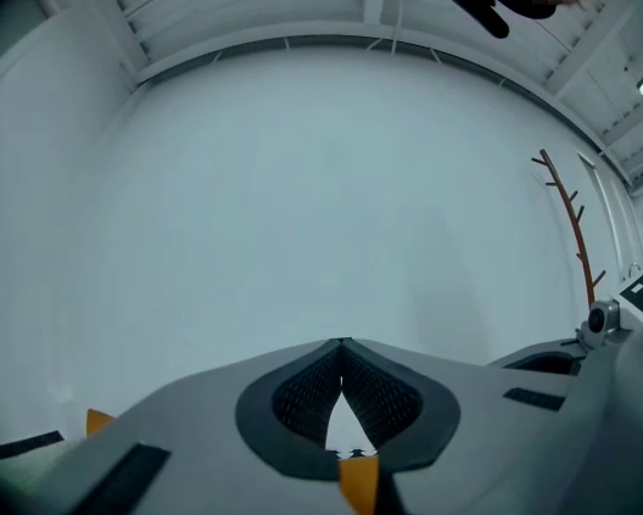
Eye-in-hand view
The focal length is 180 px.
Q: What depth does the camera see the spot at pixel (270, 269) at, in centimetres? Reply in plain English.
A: It's 55.2 cm away.
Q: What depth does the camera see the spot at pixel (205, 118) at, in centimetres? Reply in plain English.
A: It's 71.0 cm away.
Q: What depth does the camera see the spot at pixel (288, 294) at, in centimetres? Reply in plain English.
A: It's 53.4 cm away.
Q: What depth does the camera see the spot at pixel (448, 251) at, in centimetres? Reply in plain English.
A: It's 54.5 cm away.
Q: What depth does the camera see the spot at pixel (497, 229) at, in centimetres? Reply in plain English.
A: It's 55.2 cm away.
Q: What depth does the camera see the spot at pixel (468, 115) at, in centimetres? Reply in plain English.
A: It's 73.1 cm away.
